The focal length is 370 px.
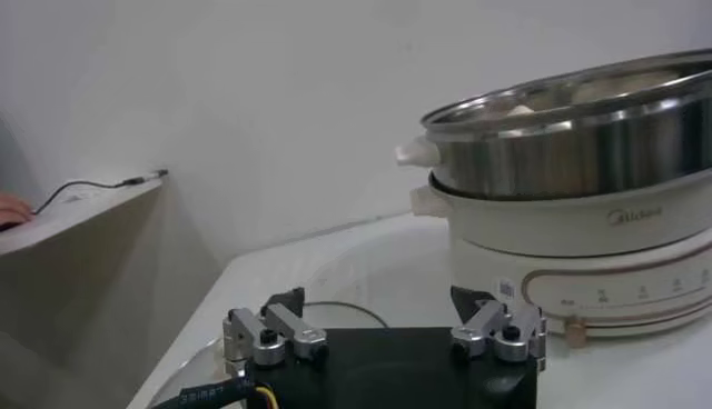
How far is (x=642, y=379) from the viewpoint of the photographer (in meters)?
0.297

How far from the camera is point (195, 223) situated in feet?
2.598

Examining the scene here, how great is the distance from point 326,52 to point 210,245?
0.476 metres

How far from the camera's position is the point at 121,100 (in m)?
0.708

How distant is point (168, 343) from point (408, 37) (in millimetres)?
885

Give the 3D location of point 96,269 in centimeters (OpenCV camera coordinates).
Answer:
(-59.9, 14.0, 82.3)

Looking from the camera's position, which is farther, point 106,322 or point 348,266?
point 106,322

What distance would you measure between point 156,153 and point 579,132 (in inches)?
29.50

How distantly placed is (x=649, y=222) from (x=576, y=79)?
0.897ft

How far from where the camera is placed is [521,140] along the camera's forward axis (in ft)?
0.943

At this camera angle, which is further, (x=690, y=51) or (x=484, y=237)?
(x=690, y=51)

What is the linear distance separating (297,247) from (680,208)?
24.29 inches

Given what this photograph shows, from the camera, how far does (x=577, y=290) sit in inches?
12.05

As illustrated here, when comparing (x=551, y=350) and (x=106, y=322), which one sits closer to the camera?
(x=551, y=350)

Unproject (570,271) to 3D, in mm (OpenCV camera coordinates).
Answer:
(177, 54, 305)

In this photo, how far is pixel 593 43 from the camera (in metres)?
0.689

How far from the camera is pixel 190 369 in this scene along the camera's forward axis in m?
0.458

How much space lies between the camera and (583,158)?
0.270 meters

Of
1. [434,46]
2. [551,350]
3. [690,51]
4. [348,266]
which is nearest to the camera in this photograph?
[551,350]

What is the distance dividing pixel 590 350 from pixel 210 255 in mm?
729

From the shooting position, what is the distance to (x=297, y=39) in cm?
67.9

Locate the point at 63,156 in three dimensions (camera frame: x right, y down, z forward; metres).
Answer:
(-0.605, -0.106, 0.740)

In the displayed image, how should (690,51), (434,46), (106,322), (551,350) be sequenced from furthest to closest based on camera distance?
(106,322)
(434,46)
(690,51)
(551,350)
